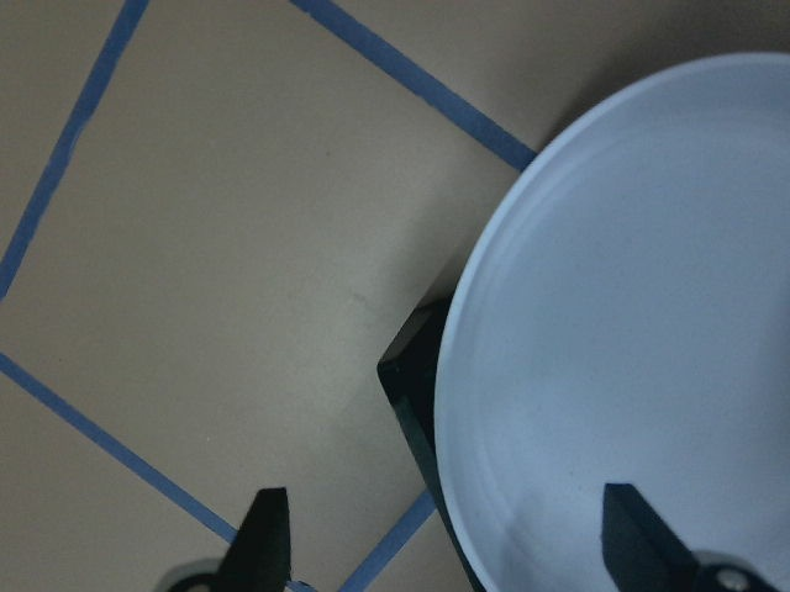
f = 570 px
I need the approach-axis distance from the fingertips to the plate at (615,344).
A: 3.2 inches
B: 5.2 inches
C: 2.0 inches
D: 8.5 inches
C
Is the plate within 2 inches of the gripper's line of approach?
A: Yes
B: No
B
